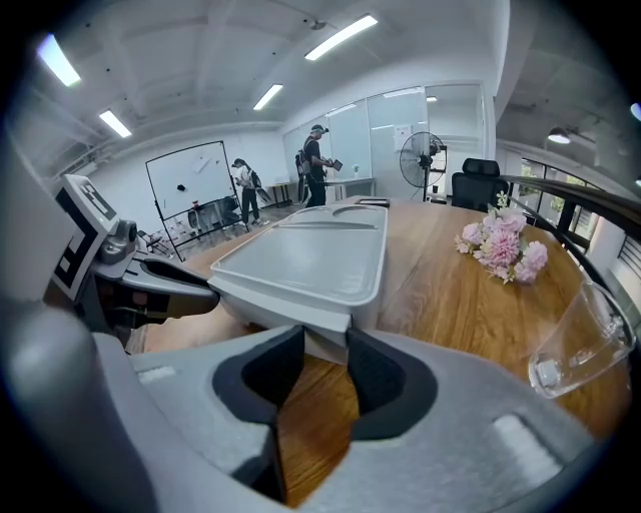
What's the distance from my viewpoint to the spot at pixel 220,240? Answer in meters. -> Close to 2.863 meters.
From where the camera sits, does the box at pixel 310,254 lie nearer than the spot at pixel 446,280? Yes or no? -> yes
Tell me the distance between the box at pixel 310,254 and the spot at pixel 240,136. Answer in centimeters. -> Around 567.7 centimeters, point to point.
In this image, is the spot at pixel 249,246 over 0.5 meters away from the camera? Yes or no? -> no
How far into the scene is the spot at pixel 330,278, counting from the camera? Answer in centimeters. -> Roughly 12.7 centimeters from the viewpoint.
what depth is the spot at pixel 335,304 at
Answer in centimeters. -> It's about 10.7 centimeters away.
